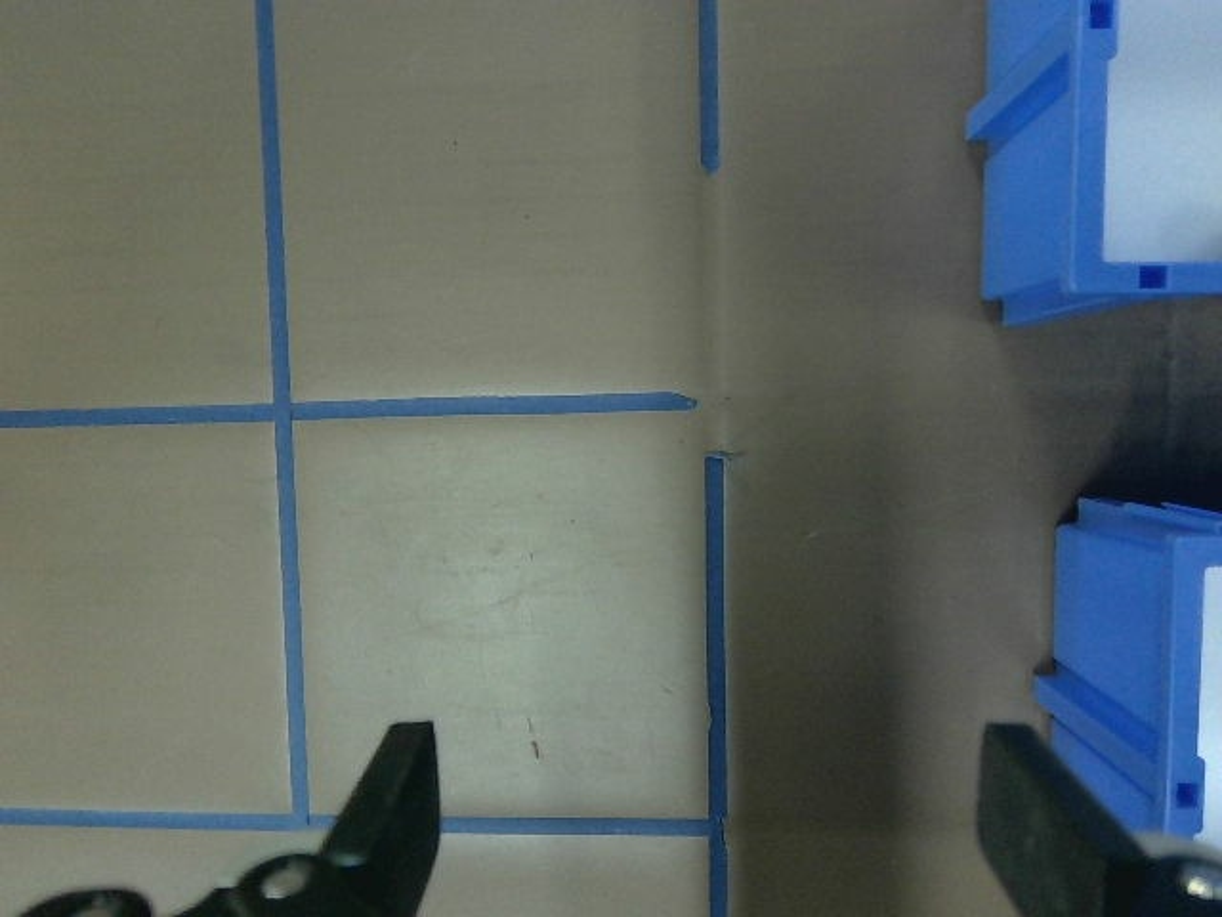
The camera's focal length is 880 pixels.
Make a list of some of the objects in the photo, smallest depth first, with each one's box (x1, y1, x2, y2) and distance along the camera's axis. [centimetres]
- blue plastic bin: [968, 0, 1222, 325]; 33.8 cm
- blue plastic bin: [1035, 501, 1222, 837]; 38.1 cm

